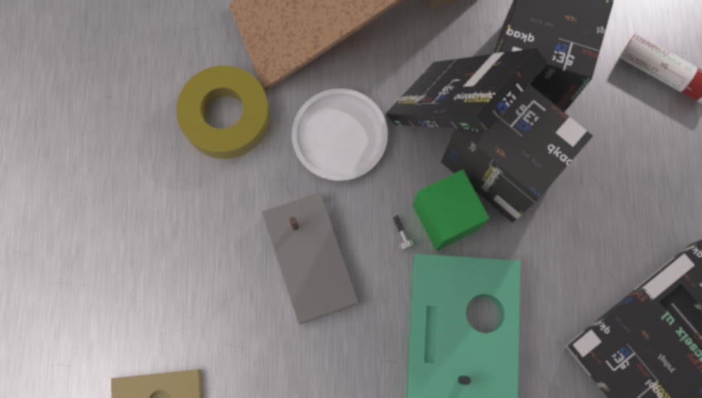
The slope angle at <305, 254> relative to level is 0°.
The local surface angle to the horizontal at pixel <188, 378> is 0°.
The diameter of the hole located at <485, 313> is 0.03 m.
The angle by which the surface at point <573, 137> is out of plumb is 90°.
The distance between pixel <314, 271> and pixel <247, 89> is 0.14 m.
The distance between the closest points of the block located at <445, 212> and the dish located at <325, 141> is 0.04 m.
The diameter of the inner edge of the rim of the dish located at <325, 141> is 0.06 m.
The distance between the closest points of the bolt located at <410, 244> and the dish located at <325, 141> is 0.04 m.
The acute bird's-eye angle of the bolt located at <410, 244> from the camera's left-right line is 67°.
